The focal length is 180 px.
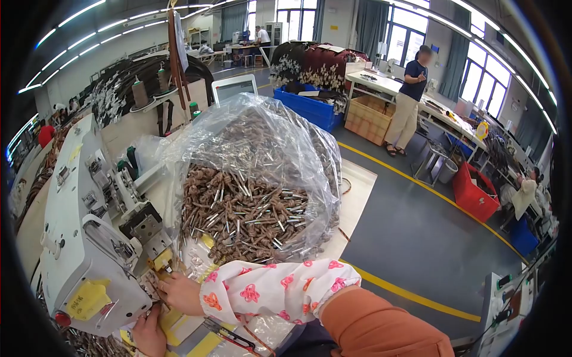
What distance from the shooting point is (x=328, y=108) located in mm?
2107

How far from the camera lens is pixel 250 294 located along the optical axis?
0.758 feet

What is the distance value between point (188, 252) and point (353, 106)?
8.624 ft

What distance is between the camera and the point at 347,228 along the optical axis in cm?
41.8

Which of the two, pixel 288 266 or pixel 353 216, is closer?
pixel 288 266

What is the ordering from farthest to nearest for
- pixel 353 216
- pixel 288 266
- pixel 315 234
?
1. pixel 353 216
2. pixel 315 234
3. pixel 288 266

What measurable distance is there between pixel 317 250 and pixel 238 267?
16.1 centimetres

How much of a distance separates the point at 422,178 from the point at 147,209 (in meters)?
2.75

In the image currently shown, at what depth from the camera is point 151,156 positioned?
1.614 feet

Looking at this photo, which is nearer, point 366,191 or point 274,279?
point 274,279

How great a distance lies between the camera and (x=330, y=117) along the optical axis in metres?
2.22

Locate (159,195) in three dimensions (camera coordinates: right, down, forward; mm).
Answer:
(-352, 56, 418)

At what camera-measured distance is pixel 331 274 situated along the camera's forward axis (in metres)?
0.24

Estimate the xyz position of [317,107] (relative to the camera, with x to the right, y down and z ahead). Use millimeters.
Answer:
(403, -875, 2207)

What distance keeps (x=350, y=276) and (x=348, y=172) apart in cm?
35.5

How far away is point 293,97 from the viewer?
230.1 centimetres

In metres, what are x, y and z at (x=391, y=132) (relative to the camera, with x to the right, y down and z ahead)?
(1.476, -0.601, 2.227)

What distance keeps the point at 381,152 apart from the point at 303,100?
135.8 centimetres

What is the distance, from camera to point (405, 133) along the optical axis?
2.12 metres

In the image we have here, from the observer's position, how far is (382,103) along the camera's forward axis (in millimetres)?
2867

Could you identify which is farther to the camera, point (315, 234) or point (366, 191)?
point (366, 191)

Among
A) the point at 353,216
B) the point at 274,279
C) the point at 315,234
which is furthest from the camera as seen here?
the point at 353,216

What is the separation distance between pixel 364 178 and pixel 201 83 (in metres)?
1.01
